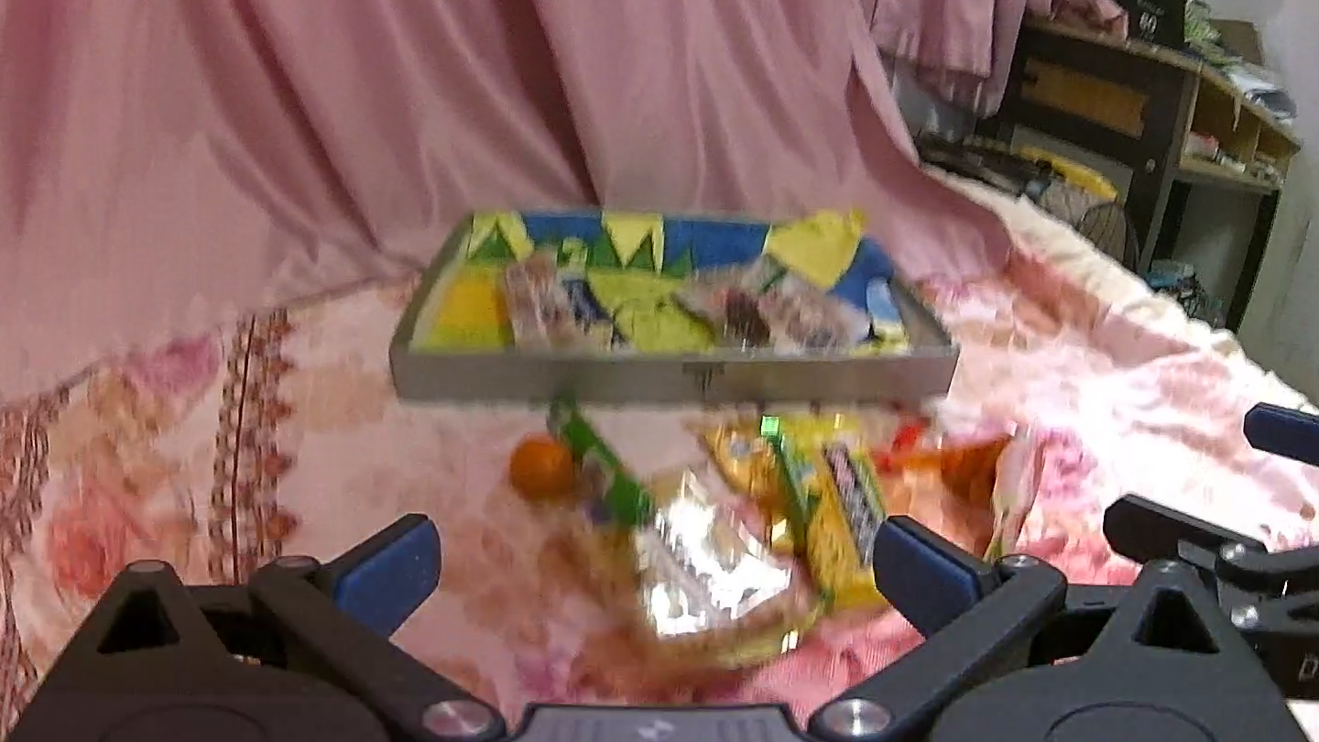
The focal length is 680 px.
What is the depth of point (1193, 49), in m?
0.77
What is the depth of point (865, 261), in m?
0.55
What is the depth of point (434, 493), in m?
0.33
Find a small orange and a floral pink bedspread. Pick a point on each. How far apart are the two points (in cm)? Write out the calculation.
Small orange: at (543, 471), depth ~ 32.1 cm
Floral pink bedspread: at (243, 446), depth ~ 32.9 cm
Difference in the image plane ~ 17.8 cm
Depth difference = 32.9 - 32.1 = 0.8 cm
Total distance = sqrt(difference in the image plane**2 + depth difference**2) = sqrt(17.8**2 + 0.8**2) = 17.8 cm
